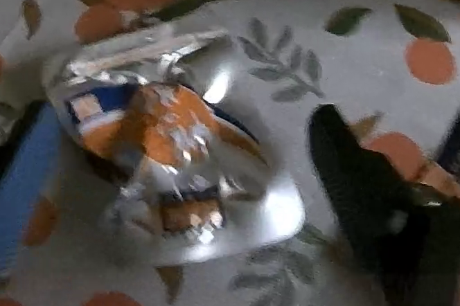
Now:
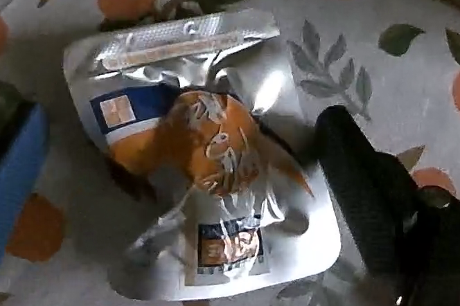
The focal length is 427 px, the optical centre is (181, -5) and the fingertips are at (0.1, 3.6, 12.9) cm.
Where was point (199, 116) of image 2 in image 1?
[152, 102]
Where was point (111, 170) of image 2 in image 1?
[88, 160]
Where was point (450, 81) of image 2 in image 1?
[403, 50]
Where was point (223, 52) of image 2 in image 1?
[178, 53]
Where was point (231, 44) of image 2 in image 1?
[184, 45]
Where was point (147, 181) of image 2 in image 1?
[114, 163]
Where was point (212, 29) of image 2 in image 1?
[167, 35]
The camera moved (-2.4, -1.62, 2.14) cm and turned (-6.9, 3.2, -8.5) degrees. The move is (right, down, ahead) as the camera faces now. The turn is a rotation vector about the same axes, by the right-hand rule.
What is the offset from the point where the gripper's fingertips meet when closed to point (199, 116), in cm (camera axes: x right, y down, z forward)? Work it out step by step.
Match in image 1: (152, 102)
Lens distortion: small
With the camera's turn undone = (152, 102) rotated by (6.9, -3.2, 8.5) degrees = (117, 42)
Shift in x = 117 - 199 = -82 px
Pixels from centre = 117 - 181 = -64 px
Depth = (focal length · move right - pixels from centre · move ahead) / shift = (427 · (-2.4) - (-64) · 2.14) / (-82) = (-1024.8 - (-136.96)) / (-82) = -887.84 / (-82) = 10.8 cm
Right of the camera = (x - centre x) · depth / focal length = (199 - 181) · 10.8 / 427 = 0.5 cm
Down from the camera = (y - centre y) · depth / focal length = (116 - (-5)) · 10.8 / 427 = 3.1 cm
Offset = (right, down, depth) - fingertips = (0.5, 3.1, 10.8) - (0.1, 3.6, 12.9) = (0.4, -0.5, -2.1) cm
Between the fingers? maybe
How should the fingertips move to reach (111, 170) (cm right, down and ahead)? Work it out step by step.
Match in image 1: (88, 160)
Lens distortion: significant, but it mostly cancels in the depth
With the camera's turn undone = (88, 160) rotated by (6.9, -3.2, 8.5) degrees = (47, 89)
Shift in y = 89 - 170 = -81 px
Pixels from centre = 89 - (-5) = 94 px
Depth = (focal length · move down - pixels from centre · move ahead) / shift = (427 · (-1.62) - 94 · 2.14) / (-81) = (-691.74 - 201.16) / (-81) = -892.9 / (-81) = 11.0 cm
Right of the camera ≈ -2.0 cm
Down from the camera ≈ 4.8 cm
Offset = (right, down, depth) - fingertips = (-2.0, 4.8, 11.0) - (0.1, 3.6, 12.9) = (-2.1, 1.2, -1.9) cm
Between the fingers? maybe
